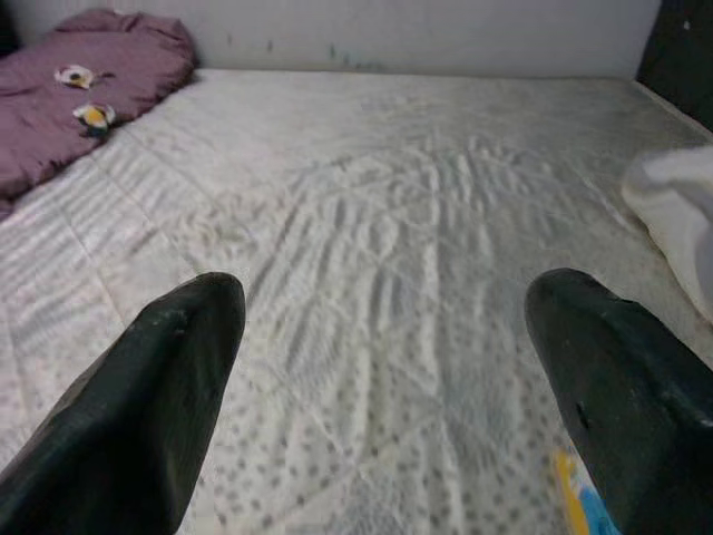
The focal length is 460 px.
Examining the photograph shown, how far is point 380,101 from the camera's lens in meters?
1.11

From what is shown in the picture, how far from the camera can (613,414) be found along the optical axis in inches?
2.72

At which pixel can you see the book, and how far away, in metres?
[579, 502], 0.336 metres

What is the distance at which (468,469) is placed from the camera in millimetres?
363

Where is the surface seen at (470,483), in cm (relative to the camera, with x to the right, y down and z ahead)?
(8.6, 16.8, 35.5)

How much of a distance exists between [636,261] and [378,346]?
375 millimetres

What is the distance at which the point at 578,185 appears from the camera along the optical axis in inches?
29.90

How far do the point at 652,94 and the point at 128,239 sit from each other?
122.5cm

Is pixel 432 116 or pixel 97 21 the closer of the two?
pixel 432 116

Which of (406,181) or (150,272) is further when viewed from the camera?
(406,181)

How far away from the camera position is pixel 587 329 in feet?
0.25

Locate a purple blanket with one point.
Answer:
(78, 100)

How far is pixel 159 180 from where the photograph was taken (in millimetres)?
778

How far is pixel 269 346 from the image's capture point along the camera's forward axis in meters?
0.47

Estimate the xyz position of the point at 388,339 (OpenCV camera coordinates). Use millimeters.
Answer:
(29, 75, 476)

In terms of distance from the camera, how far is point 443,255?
59.7cm

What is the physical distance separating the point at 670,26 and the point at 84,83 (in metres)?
1.45

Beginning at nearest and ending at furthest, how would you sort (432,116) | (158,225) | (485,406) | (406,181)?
(485,406)
(158,225)
(406,181)
(432,116)

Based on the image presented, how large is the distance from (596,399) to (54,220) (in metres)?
0.79
